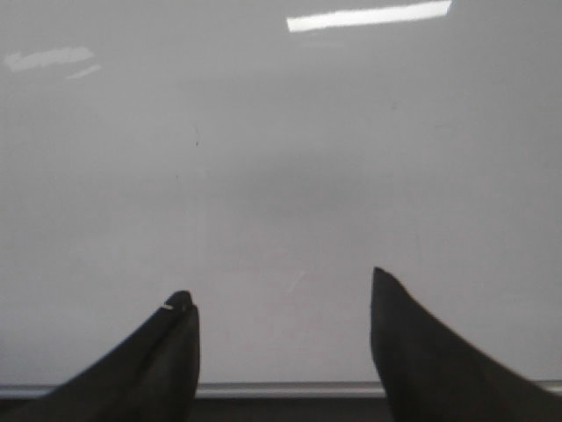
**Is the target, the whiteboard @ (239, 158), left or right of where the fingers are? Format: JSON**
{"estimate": "left"}

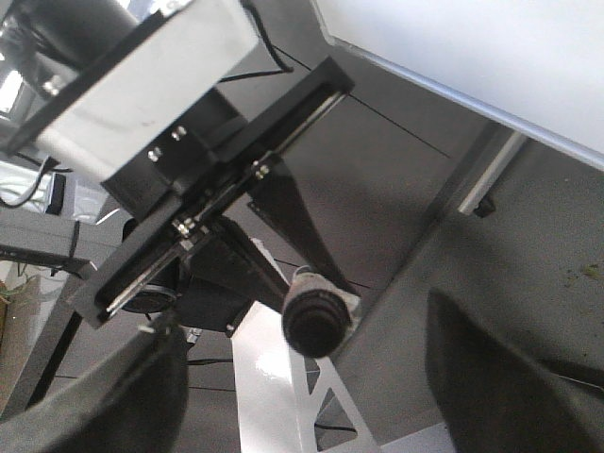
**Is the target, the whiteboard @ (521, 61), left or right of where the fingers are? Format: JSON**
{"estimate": "right"}

